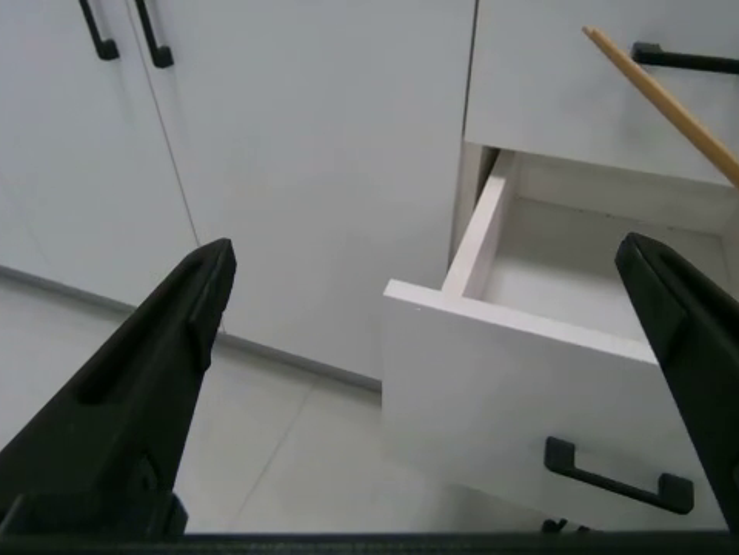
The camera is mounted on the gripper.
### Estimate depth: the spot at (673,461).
0.337 m

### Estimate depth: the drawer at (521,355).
0.333 m

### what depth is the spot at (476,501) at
0.718 m

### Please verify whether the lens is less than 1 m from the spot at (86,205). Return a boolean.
true

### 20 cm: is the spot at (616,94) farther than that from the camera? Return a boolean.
true

